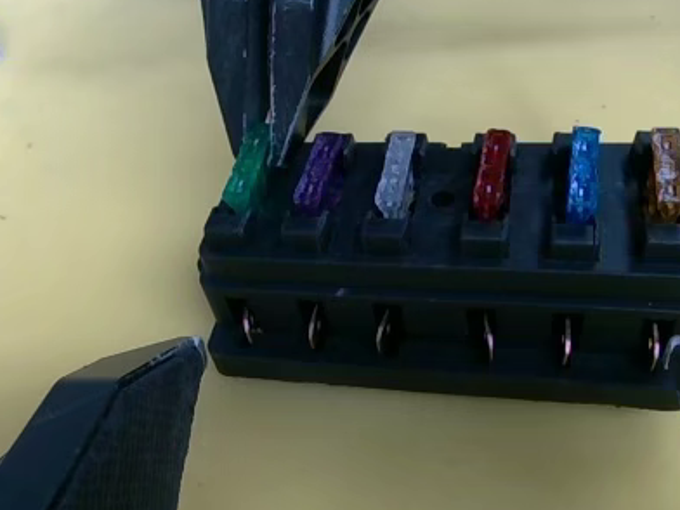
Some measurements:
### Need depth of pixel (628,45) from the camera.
19.9cm

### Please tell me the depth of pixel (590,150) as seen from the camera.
12.1cm

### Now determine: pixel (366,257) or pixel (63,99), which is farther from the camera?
pixel (63,99)

